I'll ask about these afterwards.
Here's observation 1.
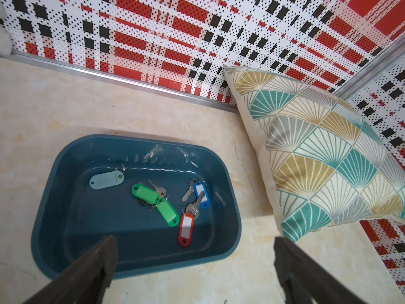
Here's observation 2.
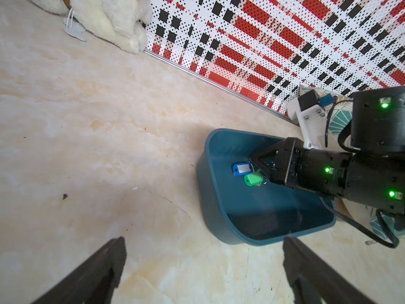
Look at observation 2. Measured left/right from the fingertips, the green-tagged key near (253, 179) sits 3.8 inches to the right.
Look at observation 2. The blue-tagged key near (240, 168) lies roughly 9.6 inches from the fingertips.
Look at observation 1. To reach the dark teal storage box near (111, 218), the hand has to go left.
